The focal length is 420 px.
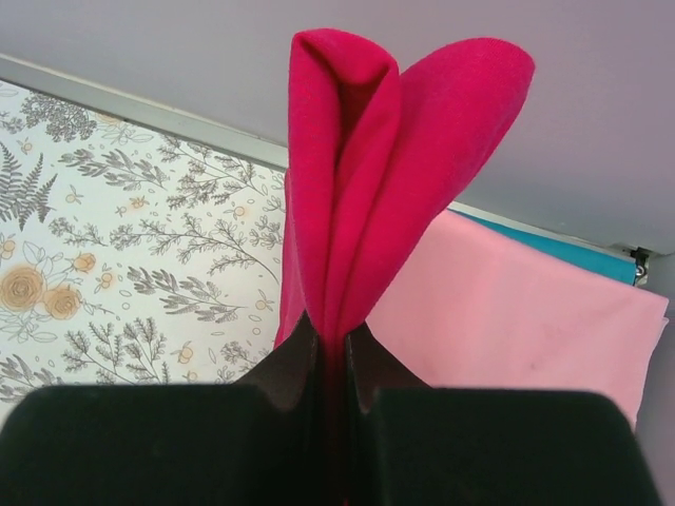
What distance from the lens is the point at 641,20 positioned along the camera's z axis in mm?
181

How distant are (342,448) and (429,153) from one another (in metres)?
0.08

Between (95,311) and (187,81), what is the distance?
0.698ft

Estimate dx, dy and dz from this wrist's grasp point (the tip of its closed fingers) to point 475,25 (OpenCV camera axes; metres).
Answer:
(0.072, -0.138, 0.061)

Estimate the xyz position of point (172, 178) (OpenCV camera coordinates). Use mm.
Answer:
(-156, -74, 389)

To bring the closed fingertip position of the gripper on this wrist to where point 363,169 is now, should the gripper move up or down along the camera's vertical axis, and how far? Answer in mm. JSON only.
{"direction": "up", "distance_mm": 43}

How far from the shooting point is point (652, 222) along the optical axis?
1.086 ft

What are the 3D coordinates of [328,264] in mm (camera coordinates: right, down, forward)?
(-2, 2, 109)

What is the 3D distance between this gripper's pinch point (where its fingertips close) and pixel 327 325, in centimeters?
4.0

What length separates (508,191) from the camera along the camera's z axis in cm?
35.2

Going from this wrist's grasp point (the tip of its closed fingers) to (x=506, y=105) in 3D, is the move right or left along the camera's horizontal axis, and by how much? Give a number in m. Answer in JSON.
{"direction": "right", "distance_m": 0.049}

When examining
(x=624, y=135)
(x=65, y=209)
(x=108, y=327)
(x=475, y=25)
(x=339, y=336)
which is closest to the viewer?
(x=339, y=336)

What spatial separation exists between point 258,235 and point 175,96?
14.9 cm

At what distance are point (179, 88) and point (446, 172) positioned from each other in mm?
325

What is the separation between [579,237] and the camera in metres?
0.39

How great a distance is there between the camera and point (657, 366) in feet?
1.10

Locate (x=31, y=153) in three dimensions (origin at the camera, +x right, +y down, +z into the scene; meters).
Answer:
(-0.295, -0.100, 0.394)

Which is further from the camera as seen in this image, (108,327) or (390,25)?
(108,327)

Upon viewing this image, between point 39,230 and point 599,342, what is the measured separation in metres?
0.49

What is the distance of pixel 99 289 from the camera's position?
0.36 m

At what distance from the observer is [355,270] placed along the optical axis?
11.0cm

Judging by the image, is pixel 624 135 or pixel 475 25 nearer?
pixel 475 25

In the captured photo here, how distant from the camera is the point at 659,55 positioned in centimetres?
19.4

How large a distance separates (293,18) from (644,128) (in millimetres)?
216

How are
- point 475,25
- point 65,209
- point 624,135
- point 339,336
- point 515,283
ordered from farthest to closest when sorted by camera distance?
point 65,209, point 515,283, point 624,135, point 475,25, point 339,336

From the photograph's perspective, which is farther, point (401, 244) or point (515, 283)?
point (515, 283)

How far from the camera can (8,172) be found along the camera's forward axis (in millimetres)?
389
